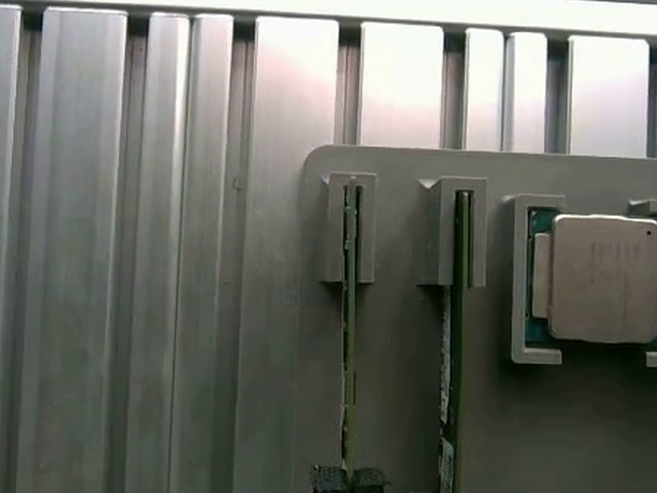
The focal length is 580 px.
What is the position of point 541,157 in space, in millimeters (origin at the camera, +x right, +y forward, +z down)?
(78, 214, -32)

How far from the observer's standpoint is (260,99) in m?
0.216

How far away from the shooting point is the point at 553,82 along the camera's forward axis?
22.6 cm

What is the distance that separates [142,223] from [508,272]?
13.4 cm

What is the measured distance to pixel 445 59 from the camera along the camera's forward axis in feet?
0.737

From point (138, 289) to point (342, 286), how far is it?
7.5 cm

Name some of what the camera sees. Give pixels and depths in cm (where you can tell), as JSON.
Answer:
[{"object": "ram", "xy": [351, 320]}, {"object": "slatted metal table", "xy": [72, 291], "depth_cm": 20.9}, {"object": "CPU", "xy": [603, 276], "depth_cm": 19.6}, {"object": "grey holder plate", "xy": [584, 483], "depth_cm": 20.6}]

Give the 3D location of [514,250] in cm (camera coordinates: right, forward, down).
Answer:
(6.4, 19.9, 0.1)

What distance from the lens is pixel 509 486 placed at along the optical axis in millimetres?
204

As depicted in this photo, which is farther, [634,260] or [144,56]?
[144,56]

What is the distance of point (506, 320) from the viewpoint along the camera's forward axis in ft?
0.682

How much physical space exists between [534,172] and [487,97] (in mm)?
34

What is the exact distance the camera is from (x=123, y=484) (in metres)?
0.207

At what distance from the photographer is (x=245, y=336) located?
20.9 centimetres

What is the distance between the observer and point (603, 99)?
222mm

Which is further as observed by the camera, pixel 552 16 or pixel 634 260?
pixel 552 16

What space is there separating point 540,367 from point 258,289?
0.347 ft
